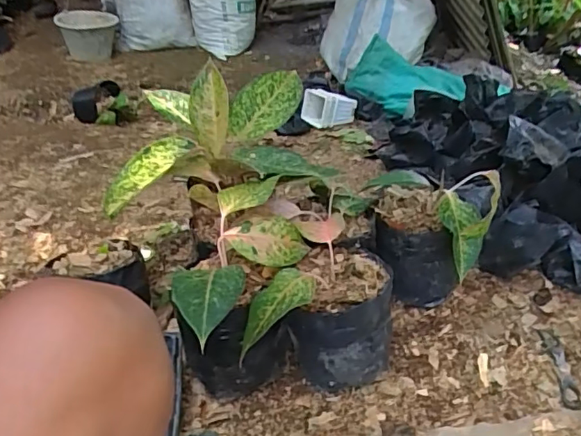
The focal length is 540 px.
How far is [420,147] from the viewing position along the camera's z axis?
141.5 centimetres

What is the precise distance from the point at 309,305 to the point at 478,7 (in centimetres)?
192.1

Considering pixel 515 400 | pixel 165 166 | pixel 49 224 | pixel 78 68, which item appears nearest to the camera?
pixel 515 400

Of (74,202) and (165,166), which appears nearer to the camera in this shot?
(165,166)

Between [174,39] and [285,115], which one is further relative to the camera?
[174,39]

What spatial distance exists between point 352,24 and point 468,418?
1896 millimetres

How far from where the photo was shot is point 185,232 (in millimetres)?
1216

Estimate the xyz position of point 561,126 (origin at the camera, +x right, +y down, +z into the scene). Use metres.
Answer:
(0.668, -0.227, 1.293)

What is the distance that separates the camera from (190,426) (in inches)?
32.00

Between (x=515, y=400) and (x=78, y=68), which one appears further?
(x=78, y=68)

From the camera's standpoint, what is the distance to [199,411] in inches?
32.79

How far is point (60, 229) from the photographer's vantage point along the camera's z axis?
1.302 meters

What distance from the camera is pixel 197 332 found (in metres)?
0.634

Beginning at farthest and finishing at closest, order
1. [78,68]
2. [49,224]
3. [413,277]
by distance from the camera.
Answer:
[78,68] > [49,224] > [413,277]

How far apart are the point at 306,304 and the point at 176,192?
2.485 ft

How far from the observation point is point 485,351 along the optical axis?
0.858m

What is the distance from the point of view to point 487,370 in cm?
83.6

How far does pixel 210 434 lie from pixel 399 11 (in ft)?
6.013

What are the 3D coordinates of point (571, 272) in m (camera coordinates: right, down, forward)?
(0.531, 0.104, 0.993)

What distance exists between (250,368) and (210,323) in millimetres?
189

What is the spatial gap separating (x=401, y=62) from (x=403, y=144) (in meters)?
0.659

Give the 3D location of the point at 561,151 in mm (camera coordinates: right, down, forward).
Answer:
(615, -150, 1192)

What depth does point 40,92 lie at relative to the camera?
2.306m
